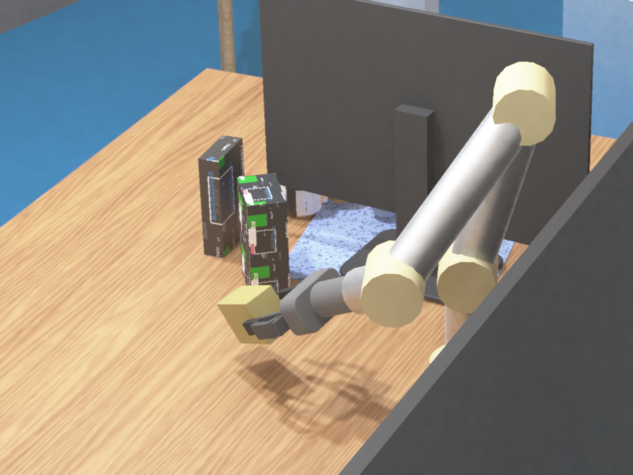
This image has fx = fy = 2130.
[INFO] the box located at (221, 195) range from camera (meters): 3.3
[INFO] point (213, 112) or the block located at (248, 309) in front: block located at (248, 309)
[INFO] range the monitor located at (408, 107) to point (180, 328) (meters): 0.5
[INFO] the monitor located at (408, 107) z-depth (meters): 3.2
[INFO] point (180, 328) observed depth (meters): 3.2
